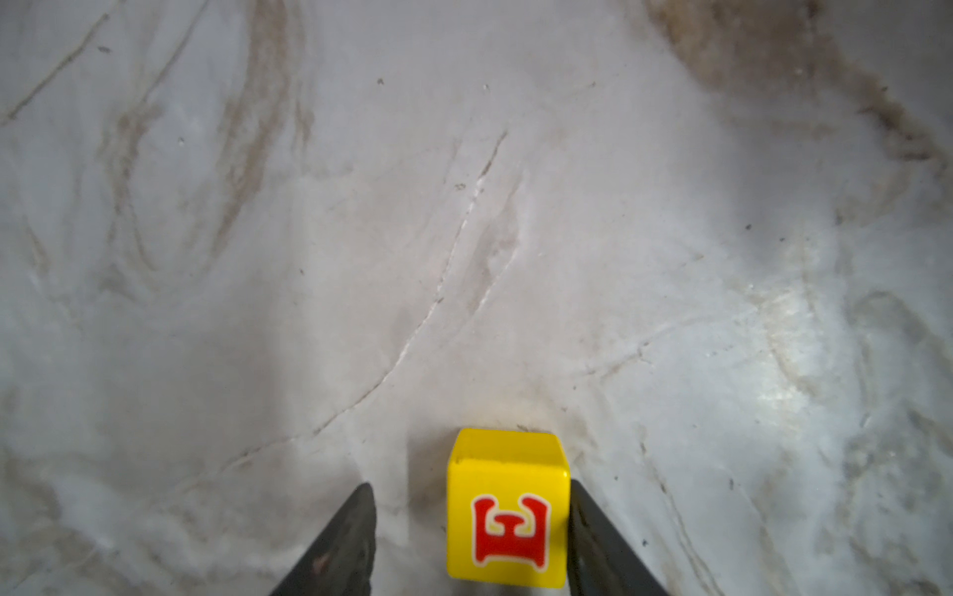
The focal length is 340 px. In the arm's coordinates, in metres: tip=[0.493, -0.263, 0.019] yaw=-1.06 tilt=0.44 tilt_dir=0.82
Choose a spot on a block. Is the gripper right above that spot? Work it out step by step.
Block: pixel (508, 470)
Going straight down, the gripper lands at: (470, 499)
Offset right in the picture ≈ 0.011 m
Offset up in the picture ≈ 0.018 m
Picture right, in the arm's axes = (cos(yaw), sin(yaw)) = (cos(-1.06), sin(-1.06)) = (0.489, -0.872)
Picture up, in the arm's axes = (-sin(yaw), cos(yaw)) = (0.872, 0.489)
Move = offset right · picture right + offset up · picture up = 0.011 · (0.489, -0.872) + 0.018 · (0.872, 0.489) = (0.021, -0.001) m
New position = tip + move = (0.493, -0.263) + (0.021, -0.001) = (0.514, -0.264) m
Length of the move = √(0.021² + (-0.001)²) = 0.021 m
Lined up (within 0.02 m)? 0.021 ≥ 0.02, so no
